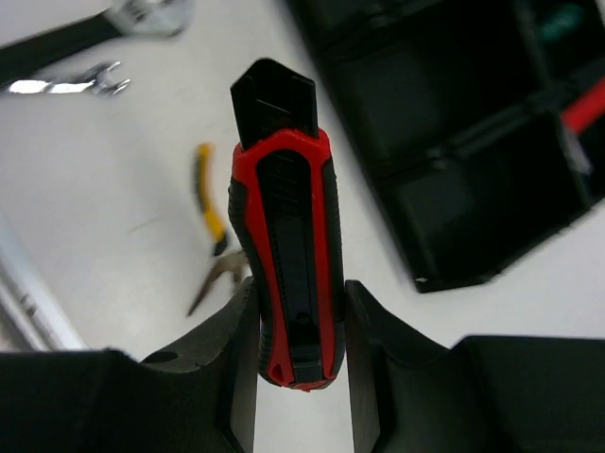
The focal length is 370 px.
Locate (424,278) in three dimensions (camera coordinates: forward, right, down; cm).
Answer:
(35.7, 11.3, 4.8)

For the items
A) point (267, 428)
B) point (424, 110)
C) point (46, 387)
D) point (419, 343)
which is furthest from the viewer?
point (424, 110)

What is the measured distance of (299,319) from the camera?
0.446 feet

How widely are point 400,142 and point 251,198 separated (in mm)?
303

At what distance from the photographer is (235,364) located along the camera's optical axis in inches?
3.39

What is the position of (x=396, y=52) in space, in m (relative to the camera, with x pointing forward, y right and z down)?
(0.379, 0.092, -0.182)

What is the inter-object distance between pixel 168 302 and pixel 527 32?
39.5 centimetres

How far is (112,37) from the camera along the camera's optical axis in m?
0.299

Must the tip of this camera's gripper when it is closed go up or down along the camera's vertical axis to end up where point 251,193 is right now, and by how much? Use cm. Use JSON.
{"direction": "up", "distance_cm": 3.4}

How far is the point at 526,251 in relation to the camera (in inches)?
13.93

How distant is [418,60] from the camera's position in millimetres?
386

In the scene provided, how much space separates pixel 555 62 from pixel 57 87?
1.612 feet

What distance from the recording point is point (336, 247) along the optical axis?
123 millimetres

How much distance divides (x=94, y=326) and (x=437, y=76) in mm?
407

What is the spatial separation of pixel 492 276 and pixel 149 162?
0.321m

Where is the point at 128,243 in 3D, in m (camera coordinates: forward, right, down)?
(0.312, -0.151, 0.012)

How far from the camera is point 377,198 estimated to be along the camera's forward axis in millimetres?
362

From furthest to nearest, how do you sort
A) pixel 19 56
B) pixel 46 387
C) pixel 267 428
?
1. pixel 267 428
2. pixel 19 56
3. pixel 46 387

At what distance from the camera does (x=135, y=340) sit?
1.036ft

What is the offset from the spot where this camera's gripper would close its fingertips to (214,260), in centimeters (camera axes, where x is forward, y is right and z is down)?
(18.5, -8.1, 0.5)

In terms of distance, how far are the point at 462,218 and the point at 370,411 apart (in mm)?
364

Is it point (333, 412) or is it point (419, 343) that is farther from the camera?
point (333, 412)

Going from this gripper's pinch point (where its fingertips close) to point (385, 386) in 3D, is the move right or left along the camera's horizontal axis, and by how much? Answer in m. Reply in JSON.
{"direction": "right", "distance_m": 0.017}

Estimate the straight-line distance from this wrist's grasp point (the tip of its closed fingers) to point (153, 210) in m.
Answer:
0.217

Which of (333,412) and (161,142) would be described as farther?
(333,412)

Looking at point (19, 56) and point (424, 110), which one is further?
point (424, 110)

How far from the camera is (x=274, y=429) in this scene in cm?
35.5
